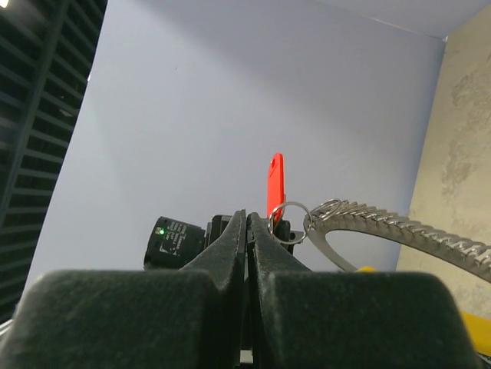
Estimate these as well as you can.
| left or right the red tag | right |
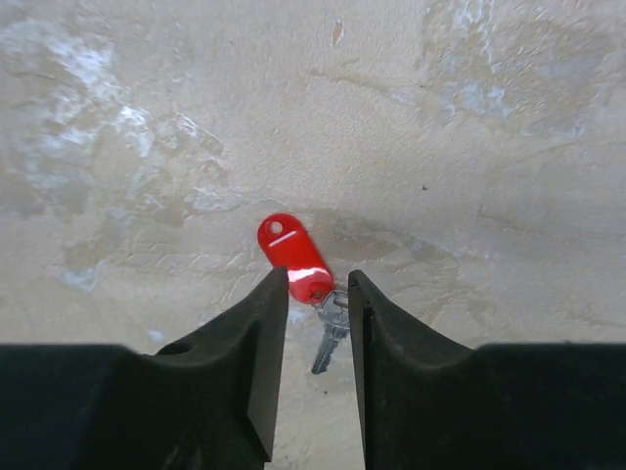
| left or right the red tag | left |
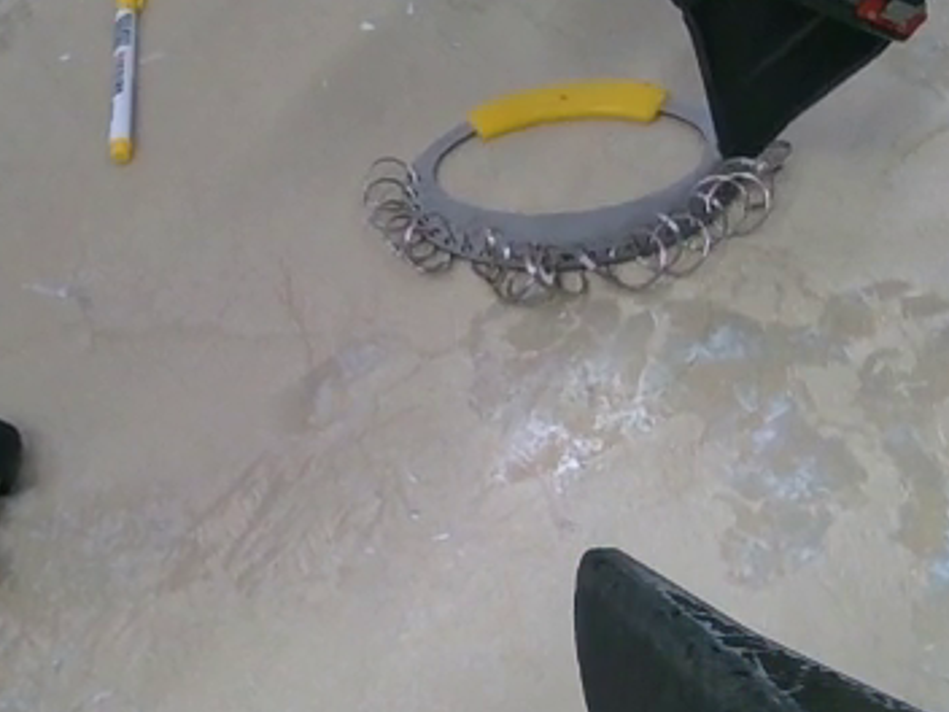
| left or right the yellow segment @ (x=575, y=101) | right |
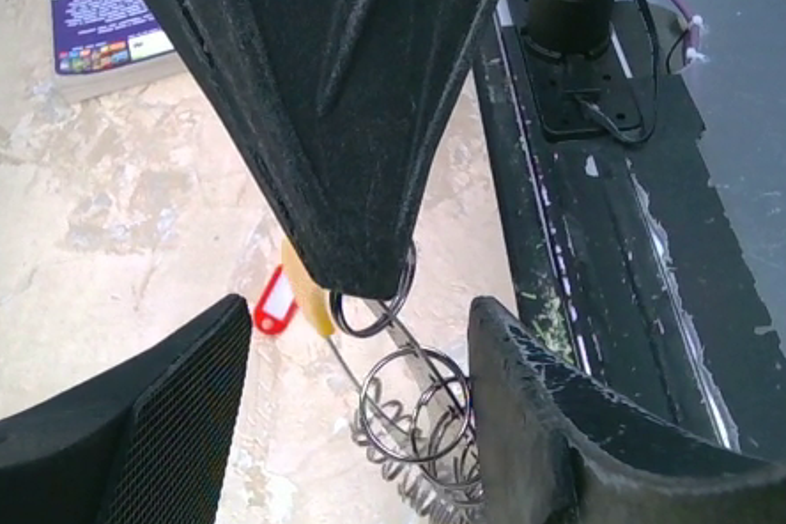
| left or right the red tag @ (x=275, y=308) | left |
